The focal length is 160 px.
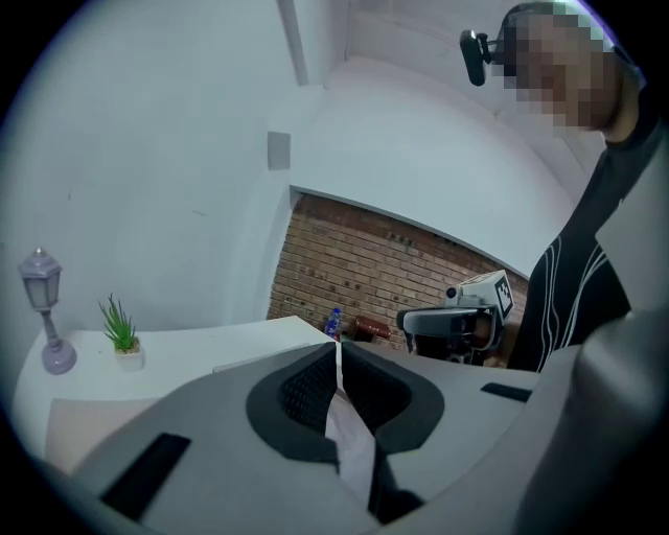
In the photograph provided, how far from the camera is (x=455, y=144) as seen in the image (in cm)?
83.7

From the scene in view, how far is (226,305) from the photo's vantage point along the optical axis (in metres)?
0.82

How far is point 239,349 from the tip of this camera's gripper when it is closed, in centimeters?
37.1

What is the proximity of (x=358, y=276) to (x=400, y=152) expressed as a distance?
2.876 ft

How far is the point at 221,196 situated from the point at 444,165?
52.86 inches

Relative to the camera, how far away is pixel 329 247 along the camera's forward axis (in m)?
1.02

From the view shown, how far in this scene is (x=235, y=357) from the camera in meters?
0.30

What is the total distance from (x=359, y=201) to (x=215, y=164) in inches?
29.05

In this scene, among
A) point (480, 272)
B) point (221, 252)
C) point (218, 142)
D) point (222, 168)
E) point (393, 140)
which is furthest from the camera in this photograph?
point (480, 272)

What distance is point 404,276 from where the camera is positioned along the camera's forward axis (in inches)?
40.18

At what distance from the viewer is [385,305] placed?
1.03 meters

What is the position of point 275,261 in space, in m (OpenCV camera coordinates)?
(-0.395, -0.024, 1.007)

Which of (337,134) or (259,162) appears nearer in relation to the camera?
(259,162)

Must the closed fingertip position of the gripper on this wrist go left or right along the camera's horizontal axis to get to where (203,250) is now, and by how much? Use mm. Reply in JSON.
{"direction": "left", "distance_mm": 574}

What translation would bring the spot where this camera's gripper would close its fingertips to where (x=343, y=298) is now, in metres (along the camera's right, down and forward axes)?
(0.047, 0.166, 0.923)

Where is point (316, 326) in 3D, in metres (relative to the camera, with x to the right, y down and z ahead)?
(-0.130, 0.424, 1.046)

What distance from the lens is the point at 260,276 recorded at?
888 mm

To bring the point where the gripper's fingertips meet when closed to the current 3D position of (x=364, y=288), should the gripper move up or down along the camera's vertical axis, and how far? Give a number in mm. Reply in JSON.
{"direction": "down", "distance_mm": 103}

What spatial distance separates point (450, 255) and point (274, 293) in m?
1.29

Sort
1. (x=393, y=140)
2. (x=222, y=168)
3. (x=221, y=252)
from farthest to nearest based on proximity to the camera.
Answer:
(x=393, y=140)
(x=221, y=252)
(x=222, y=168)

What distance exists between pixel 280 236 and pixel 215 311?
594mm

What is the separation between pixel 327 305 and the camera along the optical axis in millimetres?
1037

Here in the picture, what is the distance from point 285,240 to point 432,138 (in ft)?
4.21

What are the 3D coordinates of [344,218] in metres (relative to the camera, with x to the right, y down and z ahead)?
(0.062, -0.308, 1.016)

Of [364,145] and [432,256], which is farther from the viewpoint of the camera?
[432,256]

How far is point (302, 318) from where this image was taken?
41.22 inches

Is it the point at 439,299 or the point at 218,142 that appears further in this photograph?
the point at 439,299
